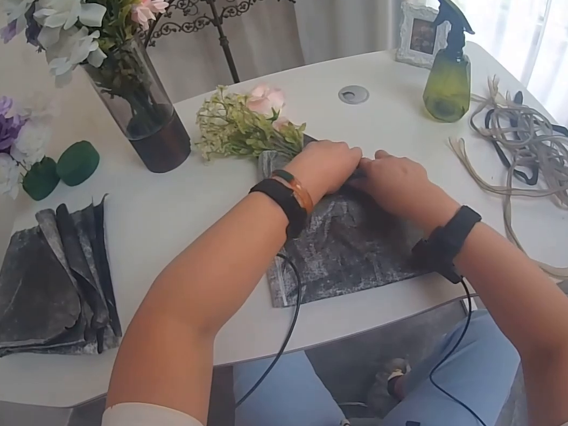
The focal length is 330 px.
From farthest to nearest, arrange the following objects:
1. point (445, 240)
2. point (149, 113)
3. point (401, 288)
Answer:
point (149, 113) > point (401, 288) > point (445, 240)

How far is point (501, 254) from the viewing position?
0.263 metres

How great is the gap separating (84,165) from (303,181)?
1.608ft

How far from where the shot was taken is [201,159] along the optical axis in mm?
550

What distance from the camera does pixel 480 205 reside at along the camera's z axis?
424 mm

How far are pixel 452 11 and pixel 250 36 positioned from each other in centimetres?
105.9

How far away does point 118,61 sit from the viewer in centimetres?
37.5

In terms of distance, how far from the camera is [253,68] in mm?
1323

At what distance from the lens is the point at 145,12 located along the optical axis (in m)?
0.347

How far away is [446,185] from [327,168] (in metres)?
0.216

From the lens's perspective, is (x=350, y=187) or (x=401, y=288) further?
(x=350, y=187)

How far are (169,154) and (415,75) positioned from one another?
49.7 cm

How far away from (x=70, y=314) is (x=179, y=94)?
3.594 feet

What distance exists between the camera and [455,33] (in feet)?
1.300

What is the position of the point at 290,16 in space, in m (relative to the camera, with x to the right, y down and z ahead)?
(0.034, -0.953, 1.401)

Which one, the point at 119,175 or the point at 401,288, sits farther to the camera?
the point at 119,175

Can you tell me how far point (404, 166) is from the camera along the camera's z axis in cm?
37.5

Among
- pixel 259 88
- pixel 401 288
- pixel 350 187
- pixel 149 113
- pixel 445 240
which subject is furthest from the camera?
pixel 259 88

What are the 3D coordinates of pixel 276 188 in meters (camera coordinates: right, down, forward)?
(-0.007, -0.024, 0.329)

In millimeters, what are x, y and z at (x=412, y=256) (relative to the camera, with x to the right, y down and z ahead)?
(157, 53, 380)

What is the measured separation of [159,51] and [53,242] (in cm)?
91.0

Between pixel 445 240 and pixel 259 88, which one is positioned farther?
pixel 259 88

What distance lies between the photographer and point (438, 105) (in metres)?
0.504
